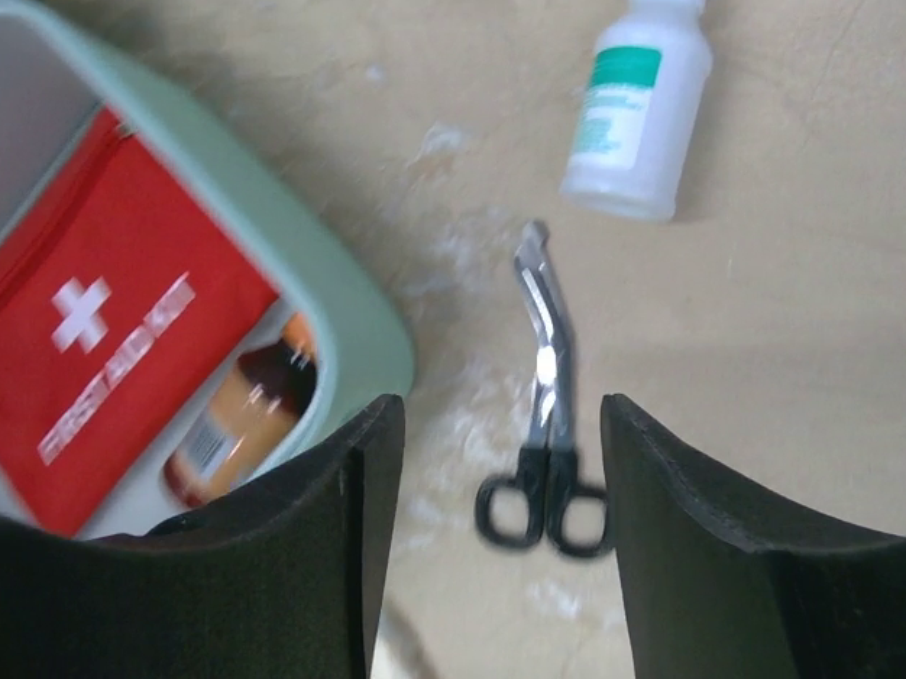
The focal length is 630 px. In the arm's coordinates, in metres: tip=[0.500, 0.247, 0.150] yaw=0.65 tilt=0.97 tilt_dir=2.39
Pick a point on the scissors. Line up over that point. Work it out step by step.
Scissors: pixel (544, 482)
Going straight down, the gripper lands at: (572, 391)
Offset right in the image ≈ -0.012 m
Offset up in the image ≈ -0.040 m
Image right, in the arm's axes = (cos(yaw), sin(yaw)) = (cos(0.65), sin(0.65)) = (0.796, 0.605)
Image up, in the arm's axes = (-sin(yaw), cos(yaw)) = (-0.605, 0.796)
Move = offset right × image right + offset up × image up = -0.012 × (0.796, 0.605) + (-0.040) × (-0.605, 0.796) = (0.015, -0.039) m
New position = tip + move = (0.500, 0.247) + (0.015, -0.039) = (0.515, 0.208) m
Distance to move = √(0.015² + (-0.039)²) = 0.042 m
Lined up before the move (within 0.02 m)? 0.042 ≥ 0.02, so no
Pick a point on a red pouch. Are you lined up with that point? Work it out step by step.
Red pouch: pixel (115, 298)
Going straight down, the gripper lands at: (572, 391)
Offset right in the image ≈ -0.209 m
Offset up in the image ≈ 0.043 m
Image right, in the arm's axes = (cos(yaw), sin(yaw)) = (cos(0.65), sin(0.65)) = (0.796, 0.605)
Image up, in the arm's axes = (-sin(yaw), cos(yaw)) = (-0.605, 0.796)
Move = offset right × image right + offset up × image up = -0.209 × (0.796, 0.605) + 0.043 × (-0.605, 0.796) = (-0.192, -0.092) m
New position = tip + move = (0.500, 0.247) + (-0.192, -0.092) = (0.308, 0.155) m
Distance to move = √((-0.192)² + (-0.092)²) = 0.213 m
Lined up (within 0.02 m)? 0.213 ≥ 0.02, so no
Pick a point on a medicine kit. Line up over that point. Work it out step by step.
Medicine kit: pixel (106, 252)
Going straight down, the gripper lands at: (572, 391)
Offset right in the image ≈ -0.214 m
Offset up in the image ≈ 0.064 m
Image right, in the arm's axes = (cos(yaw), sin(yaw)) = (cos(0.65), sin(0.65)) = (0.796, 0.605)
Image up, in the arm's axes = (-sin(yaw), cos(yaw)) = (-0.605, 0.796)
Move = offset right × image right + offset up × image up = -0.214 × (0.796, 0.605) + 0.064 × (-0.605, 0.796) = (-0.209, -0.079) m
New position = tip + move = (0.500, 0.247) + (-0.209, -0.079) = (0.291, 0.168) m
Distance to move = √((-0.209)² + (-0.079)²) = 0.223 m
Lined up before the move (within 0.02 m)? 0.223 ≥ 0.02, so no
